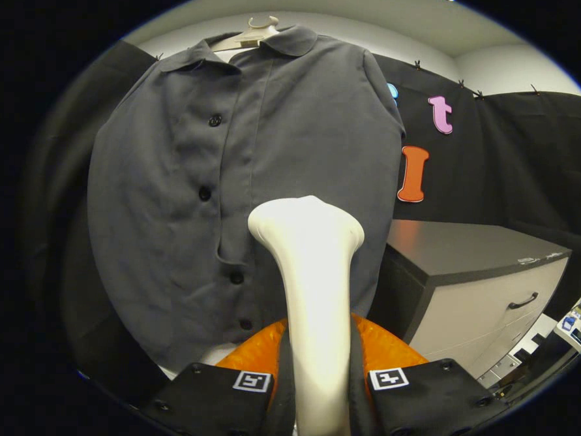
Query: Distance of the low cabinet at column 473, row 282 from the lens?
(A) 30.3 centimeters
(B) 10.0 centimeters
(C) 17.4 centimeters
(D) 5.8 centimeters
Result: C
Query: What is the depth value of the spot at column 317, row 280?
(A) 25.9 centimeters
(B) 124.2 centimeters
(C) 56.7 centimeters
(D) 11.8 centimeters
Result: D
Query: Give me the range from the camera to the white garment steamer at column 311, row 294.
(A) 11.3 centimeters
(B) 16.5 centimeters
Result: A
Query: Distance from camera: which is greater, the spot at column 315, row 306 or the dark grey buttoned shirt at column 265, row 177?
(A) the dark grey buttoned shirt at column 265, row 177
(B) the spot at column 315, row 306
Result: A
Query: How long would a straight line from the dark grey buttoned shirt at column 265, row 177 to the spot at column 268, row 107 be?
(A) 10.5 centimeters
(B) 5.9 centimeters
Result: A
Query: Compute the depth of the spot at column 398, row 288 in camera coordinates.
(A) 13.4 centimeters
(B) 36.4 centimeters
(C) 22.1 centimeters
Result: C
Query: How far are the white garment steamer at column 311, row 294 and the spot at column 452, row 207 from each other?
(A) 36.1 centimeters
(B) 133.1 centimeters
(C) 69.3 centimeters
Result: B
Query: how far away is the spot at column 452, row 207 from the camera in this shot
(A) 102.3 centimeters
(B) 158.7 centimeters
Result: A
